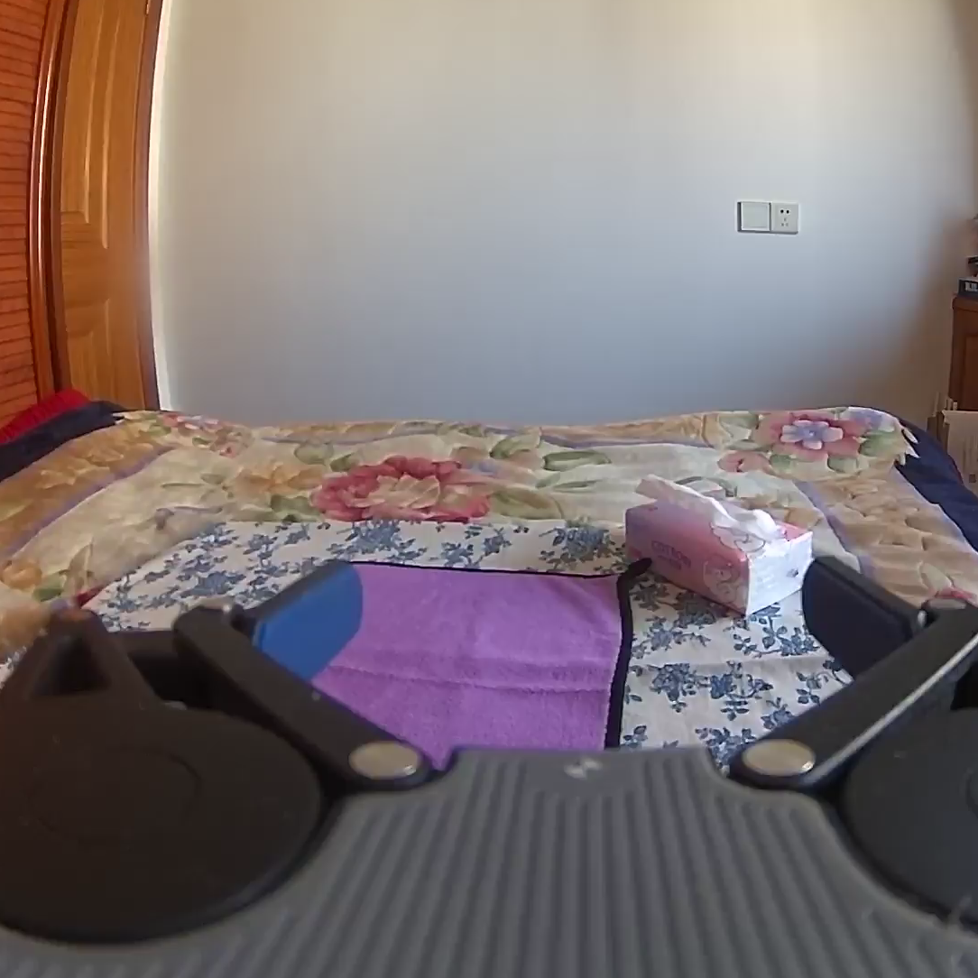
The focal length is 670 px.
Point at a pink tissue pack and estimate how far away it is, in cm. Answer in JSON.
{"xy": [734, 558], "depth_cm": 52.9}
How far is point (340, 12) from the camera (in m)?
1.70
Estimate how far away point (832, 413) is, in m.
1.13
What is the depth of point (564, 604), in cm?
55.3
